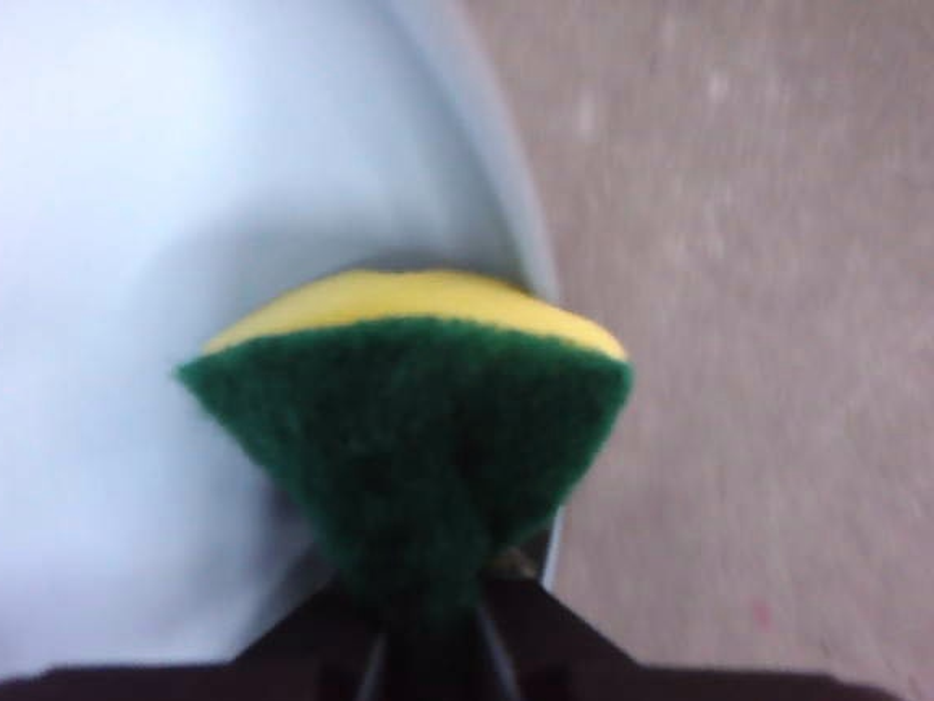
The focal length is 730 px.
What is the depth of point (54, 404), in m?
0.177
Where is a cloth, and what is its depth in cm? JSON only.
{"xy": [409, 436], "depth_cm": 8.9}
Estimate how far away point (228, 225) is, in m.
0.174
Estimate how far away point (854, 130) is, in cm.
43.0
